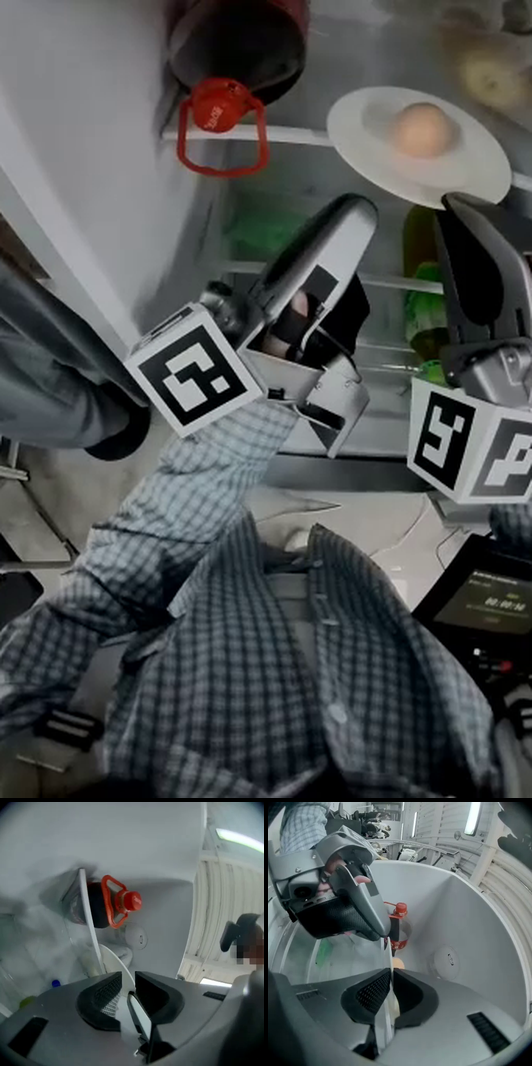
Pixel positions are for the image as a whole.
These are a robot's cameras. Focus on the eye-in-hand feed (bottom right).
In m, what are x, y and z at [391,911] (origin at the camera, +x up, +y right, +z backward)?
(0.085, -0.029, -0.286)

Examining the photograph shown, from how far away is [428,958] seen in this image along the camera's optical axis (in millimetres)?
353

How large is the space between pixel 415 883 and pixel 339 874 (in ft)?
0.66

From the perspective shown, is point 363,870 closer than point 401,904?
Yes

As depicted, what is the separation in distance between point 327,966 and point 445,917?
64.2 cm

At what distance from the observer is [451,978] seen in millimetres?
210

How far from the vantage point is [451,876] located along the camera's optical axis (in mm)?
188

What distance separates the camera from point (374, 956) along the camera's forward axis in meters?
0.43

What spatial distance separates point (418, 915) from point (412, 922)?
5.1cm

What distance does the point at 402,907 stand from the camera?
0.19m

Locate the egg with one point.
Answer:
[398, 964]

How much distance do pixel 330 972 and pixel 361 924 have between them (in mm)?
475

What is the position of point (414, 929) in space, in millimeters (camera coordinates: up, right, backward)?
(23, 77, -406)

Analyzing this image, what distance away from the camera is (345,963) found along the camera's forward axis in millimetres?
375

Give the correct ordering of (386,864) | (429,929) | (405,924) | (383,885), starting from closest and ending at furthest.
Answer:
(386,864) → (383,885) → (405,924) → (429,929)

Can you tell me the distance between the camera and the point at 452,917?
22.0 centimetres

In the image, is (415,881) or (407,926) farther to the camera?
(407,926)

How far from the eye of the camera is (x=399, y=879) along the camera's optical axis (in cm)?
19.1
